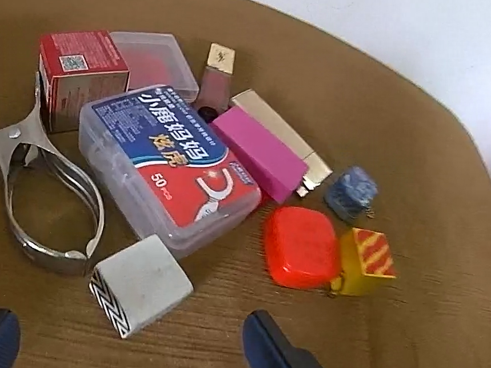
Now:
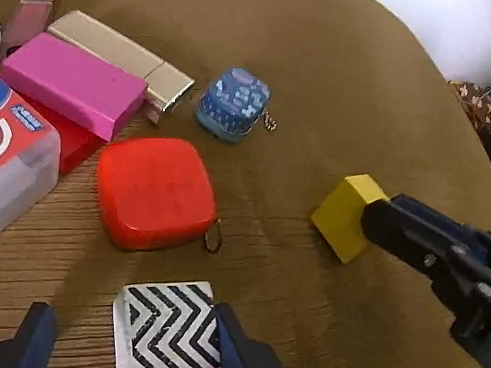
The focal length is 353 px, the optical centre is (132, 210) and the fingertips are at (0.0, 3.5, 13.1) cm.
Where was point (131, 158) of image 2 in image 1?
[295, 219]
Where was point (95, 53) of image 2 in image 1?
[275, 134]
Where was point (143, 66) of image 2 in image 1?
[301, 151]
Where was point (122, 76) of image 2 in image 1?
[293, 158]
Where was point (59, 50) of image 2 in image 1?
[251, 124]
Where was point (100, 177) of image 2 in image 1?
[270, 228]
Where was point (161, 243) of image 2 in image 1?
[305, 285]
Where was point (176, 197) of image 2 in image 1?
[319, 253]
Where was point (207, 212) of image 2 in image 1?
[336, 267]
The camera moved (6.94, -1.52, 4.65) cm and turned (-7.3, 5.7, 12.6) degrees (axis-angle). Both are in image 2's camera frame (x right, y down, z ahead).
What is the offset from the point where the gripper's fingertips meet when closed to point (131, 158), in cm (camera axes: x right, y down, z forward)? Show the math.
Same point in image 1: (295, 219)
Lens distortion: too large to triangulate
Depth ~ 14.4 cm
Right of the camera = (x - centre x) * depth / focal length = (131 - 132) * 14.4 / 353 = 0.0 cm
Down from the camera = (y - centre y) * depth / focal length = (158 - 210) * 14.4 / 353 = -2.1 cm
From the fingertips = (right, down, depth) - fingertips = (0.0, -2.1, 14.4) - (0.0, 3.5, 13.1) = (0.0, -5.6, 1.3) cm
If I closed now, would that point be between the fingertips? no
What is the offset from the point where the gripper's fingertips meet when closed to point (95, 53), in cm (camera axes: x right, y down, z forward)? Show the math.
Same point in image 1: (275, 134)
Lens distortion: too large to triangulate
Depth ~ 16.0 cm
Right of the camera ~ -1.8 cm
Down from the camera ~ -7.7 cm
From the fingertips = (right, down, depth) - fingertips = (-1.8, -7.7, 16.0) - (0.0, 3.5, 13.1) = (-1.8, -11.2, 2.9) cm
If I closed now, would that point be between the fingertips? no
